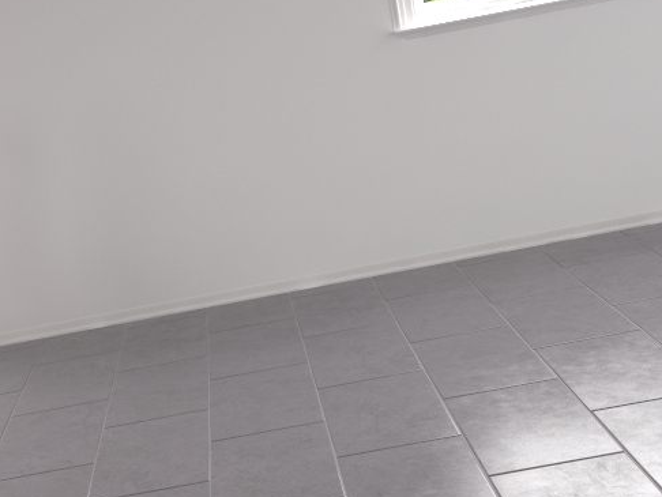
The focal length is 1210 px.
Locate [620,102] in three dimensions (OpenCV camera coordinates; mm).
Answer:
(1025, -519, 4431)

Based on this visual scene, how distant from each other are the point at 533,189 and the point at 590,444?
1.85m

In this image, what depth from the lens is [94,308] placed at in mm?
4389

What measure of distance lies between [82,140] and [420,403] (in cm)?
176

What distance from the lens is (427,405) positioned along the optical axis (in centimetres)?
312

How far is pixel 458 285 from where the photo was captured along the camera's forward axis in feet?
13.6

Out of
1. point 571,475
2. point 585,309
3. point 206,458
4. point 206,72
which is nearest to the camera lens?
point 571,475

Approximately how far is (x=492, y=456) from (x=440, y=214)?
5.91 ft

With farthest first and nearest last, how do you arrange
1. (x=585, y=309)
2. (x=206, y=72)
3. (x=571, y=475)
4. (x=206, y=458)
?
(x=206, y=72)
(x=585, y=309)
(x=206, y=458)
(x=571, y=475)

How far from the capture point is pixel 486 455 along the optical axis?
2759 mm

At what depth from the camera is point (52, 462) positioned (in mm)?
3136

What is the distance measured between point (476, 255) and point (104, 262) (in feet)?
4.46

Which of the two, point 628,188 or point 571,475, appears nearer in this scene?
point 571,475

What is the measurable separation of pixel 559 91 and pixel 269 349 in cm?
146

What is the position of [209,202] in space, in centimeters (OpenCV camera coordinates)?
(-44, -17, 435)

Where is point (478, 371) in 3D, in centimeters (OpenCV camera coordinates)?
(40, 33, 330)

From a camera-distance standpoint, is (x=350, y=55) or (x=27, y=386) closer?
(x=27, y=386)

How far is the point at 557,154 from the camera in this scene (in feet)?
14.6

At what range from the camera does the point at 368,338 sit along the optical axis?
3.74 meters

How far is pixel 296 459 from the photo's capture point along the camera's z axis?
2.90 metres

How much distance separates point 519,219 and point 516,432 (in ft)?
5.66

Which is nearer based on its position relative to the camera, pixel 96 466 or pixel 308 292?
pixel 96 466

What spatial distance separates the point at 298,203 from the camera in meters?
4.39
